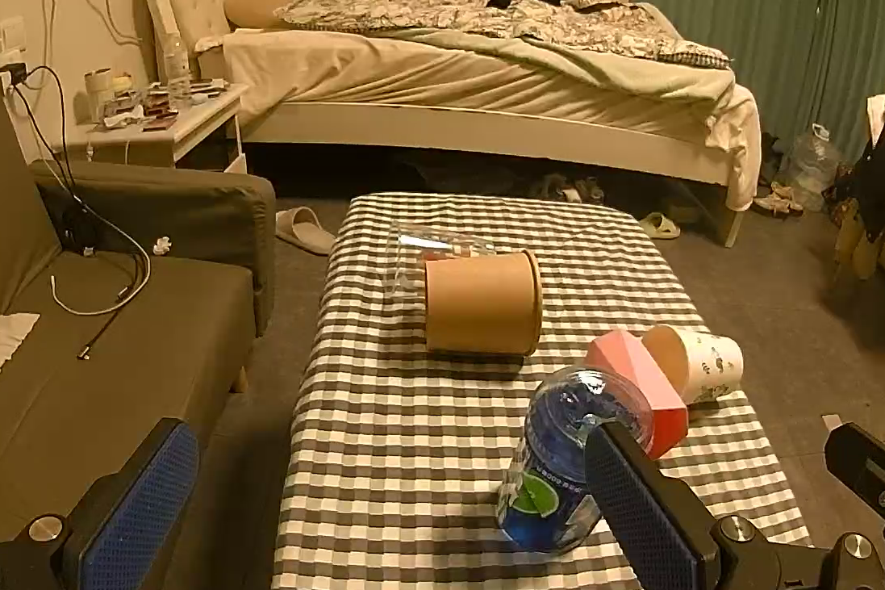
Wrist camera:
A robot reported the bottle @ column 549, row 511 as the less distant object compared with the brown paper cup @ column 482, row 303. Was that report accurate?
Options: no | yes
yes
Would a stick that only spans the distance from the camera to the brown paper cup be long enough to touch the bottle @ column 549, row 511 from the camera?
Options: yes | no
yes
